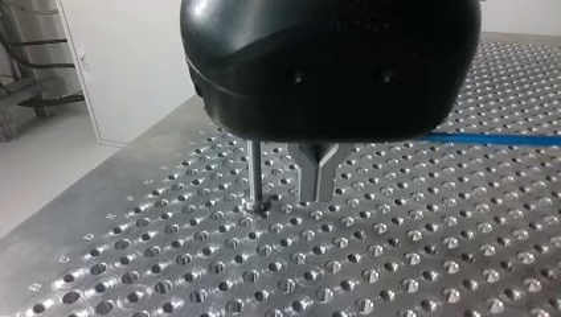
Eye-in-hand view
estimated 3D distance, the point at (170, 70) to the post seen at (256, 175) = 130.3 cm
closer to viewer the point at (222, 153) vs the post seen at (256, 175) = The post seen at (256, 175)
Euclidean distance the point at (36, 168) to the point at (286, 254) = 169.0 cm
